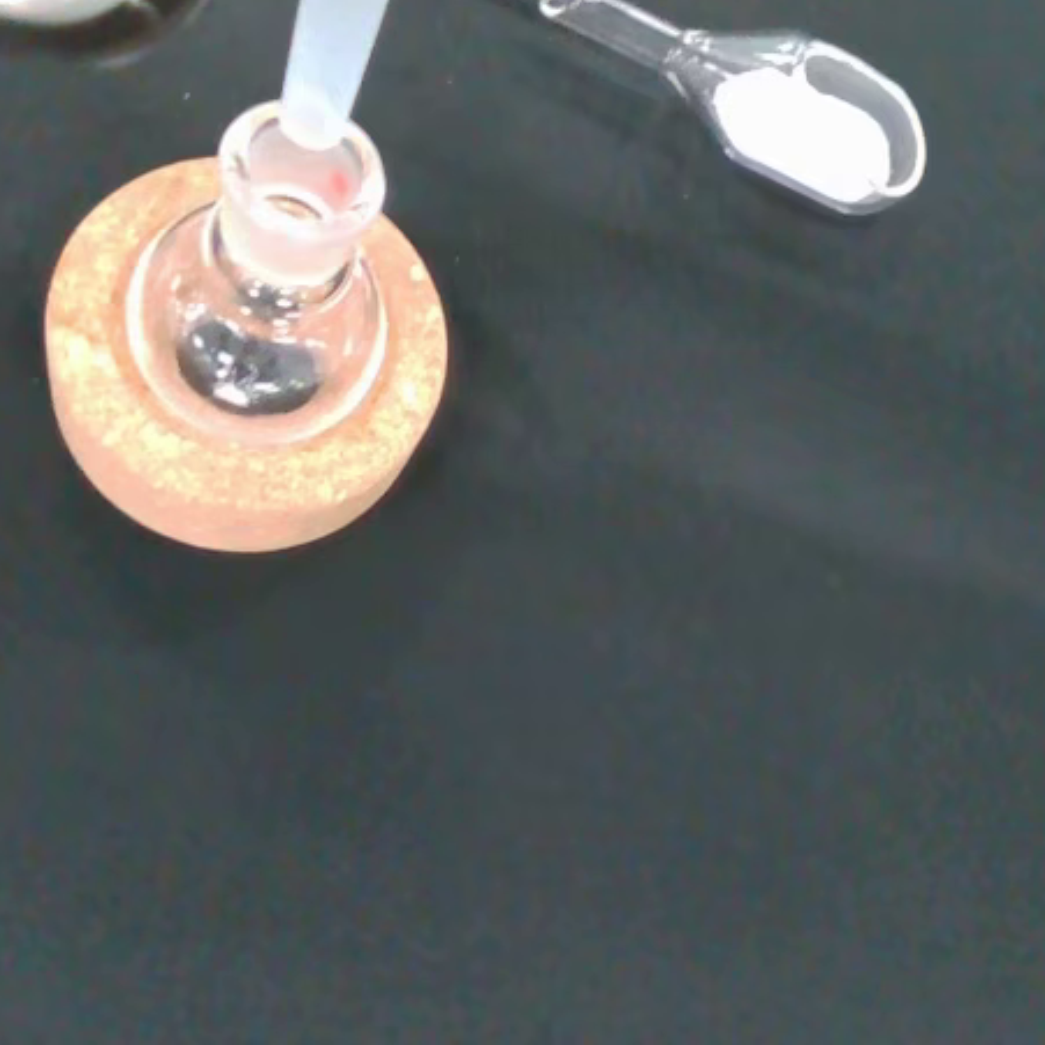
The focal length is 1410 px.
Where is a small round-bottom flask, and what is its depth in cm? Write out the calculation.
Pixel: (256, 320)
Edges: (133, 274), (371, 274)
Span in pixels = 371 - 133 = 238 px
Real span ≈ 4.5 cm
Depth = focal length * real span / span in pixels = 1410 * 4.5 / 238 = 26.7 cm
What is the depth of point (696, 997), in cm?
30.3
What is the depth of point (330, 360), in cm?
28.0
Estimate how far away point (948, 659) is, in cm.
34.7
